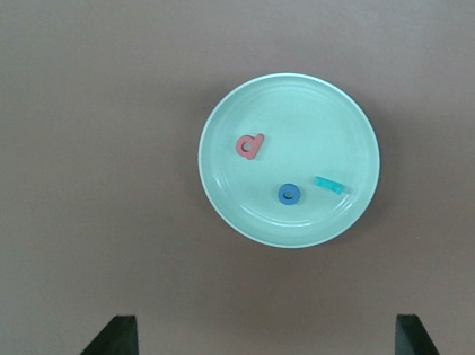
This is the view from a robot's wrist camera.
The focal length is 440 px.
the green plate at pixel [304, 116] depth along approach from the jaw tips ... 32.7 centimeters
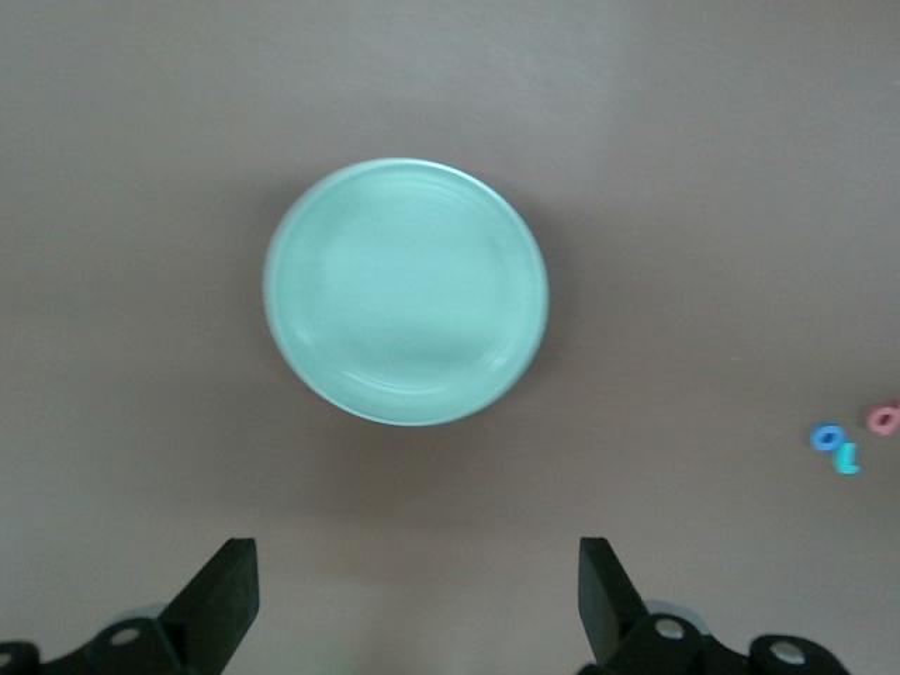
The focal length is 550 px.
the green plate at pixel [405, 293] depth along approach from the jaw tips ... 25.2 centimeters
